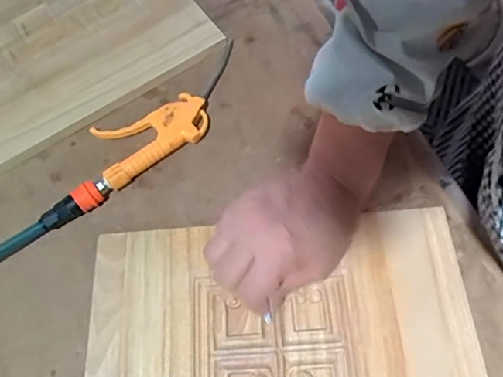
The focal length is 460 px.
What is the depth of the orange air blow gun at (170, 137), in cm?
49.0
